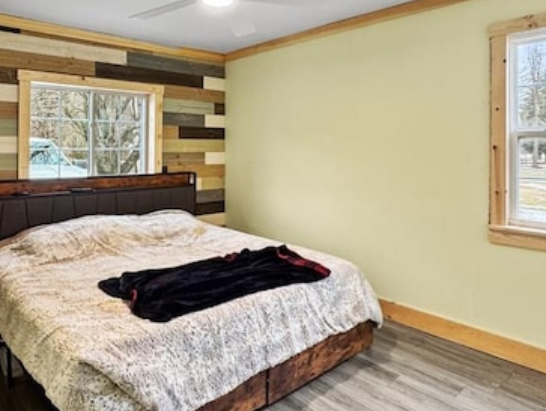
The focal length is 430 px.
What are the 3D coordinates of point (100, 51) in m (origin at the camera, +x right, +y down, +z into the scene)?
(-1.70, -1.51, 3.88)

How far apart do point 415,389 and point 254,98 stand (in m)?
3.14

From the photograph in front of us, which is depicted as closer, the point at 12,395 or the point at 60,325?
the point at 60,325

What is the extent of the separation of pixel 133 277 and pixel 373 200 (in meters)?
2.09

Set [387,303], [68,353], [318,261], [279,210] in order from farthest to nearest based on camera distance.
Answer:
[279,210]
[387,303]
[318,261]
[68,353]

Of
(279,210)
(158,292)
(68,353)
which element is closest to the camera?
(68,353)

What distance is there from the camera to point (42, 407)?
238cm

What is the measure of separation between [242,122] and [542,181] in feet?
9.67

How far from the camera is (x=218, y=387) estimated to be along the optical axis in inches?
84.1

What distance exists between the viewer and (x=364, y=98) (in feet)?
12.0

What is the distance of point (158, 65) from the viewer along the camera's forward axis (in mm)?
4333

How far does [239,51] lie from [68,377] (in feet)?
12.7

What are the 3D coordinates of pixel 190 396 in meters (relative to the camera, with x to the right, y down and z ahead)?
(-0.38, 0.84, 2.01)

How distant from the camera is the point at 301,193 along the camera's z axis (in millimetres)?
4312

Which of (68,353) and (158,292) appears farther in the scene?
(158,292)

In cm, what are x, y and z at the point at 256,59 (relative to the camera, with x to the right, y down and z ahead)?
(-19, -164, 457)

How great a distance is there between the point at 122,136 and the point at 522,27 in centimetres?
354

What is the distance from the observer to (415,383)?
9.14ft

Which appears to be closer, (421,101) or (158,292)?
(158,292)

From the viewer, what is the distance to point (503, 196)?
3.04 metres

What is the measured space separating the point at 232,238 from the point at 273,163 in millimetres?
1184

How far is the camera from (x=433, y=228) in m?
3.38

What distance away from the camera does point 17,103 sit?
3.43 m
